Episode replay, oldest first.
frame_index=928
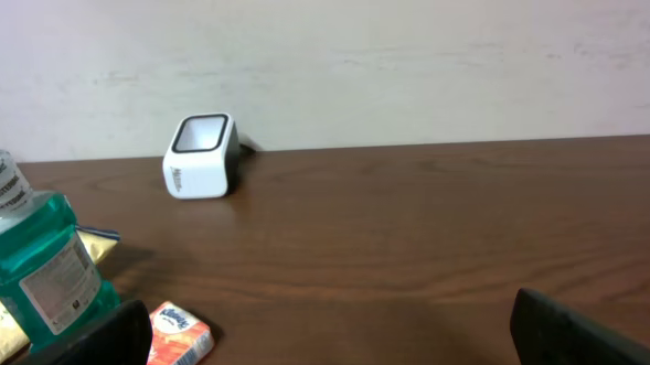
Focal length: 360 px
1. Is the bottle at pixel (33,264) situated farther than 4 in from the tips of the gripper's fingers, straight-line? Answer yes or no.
yes
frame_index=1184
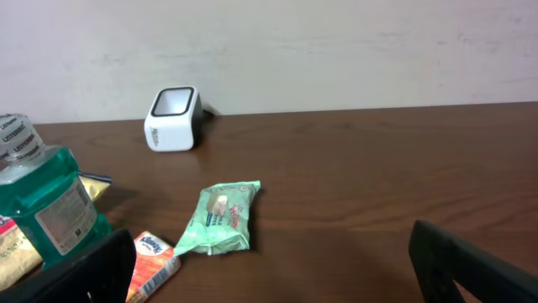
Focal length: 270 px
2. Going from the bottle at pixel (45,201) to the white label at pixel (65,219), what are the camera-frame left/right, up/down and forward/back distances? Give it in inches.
right by 0.1 in, down by 0.8 in, forward by 0.8 in
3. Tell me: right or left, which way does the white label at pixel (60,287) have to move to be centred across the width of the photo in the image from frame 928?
right
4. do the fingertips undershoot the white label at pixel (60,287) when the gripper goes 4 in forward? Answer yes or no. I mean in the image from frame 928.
yes
